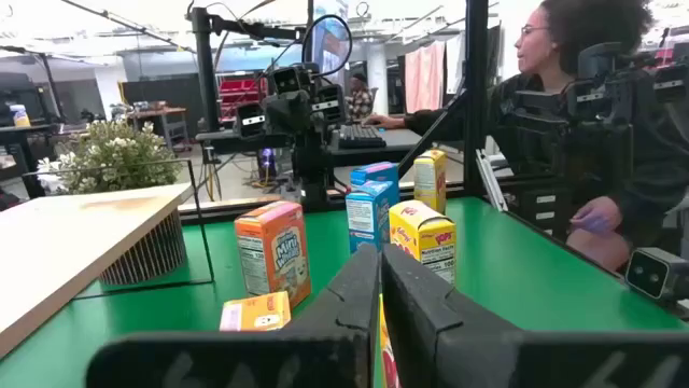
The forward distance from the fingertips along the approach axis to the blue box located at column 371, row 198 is 0.306 metres.
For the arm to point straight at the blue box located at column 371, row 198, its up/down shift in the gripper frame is 0.093 metres down.
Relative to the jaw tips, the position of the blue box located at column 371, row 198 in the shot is higher.
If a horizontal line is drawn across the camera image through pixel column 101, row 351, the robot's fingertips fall above it.
